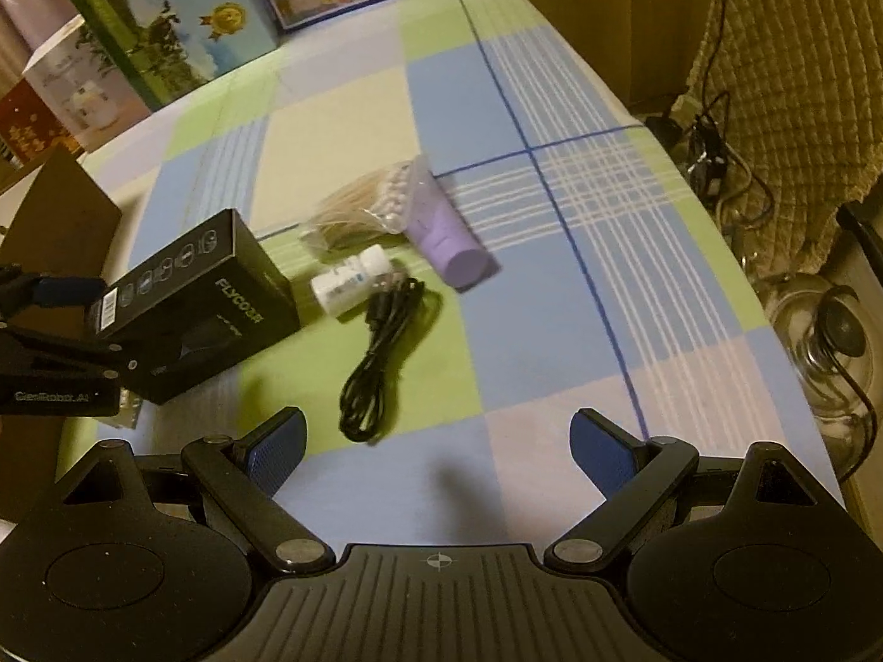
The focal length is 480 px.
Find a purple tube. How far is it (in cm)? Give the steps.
Pixel: (438, 230)
Edge pixels: (418, 250), (462, 218)
Size in pixels = √((462 − 418)² + (250 − 218)²) = 54 px
True size ≈ 3.2 cm
Depth = focal length × true size / size in pixels = 480 × 3.2 / 54 = 28.4 cm
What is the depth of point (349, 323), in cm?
28.6
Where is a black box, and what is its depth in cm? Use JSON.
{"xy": [209, 301], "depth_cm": 24.4}
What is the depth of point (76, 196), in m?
0.36
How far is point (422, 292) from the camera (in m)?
0.27
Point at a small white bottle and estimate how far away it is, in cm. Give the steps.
Pixel: (339, 289)
Edge pixels: (319, 301), (389, 259)
Size in pixels = √((389 − 319)² + (301 − 259)²) = 82 px
True size ≈ 4.9 cm
Depth = focal length × true size / size in pixels = 480 × 4.9 / 82 = 28.7 cm
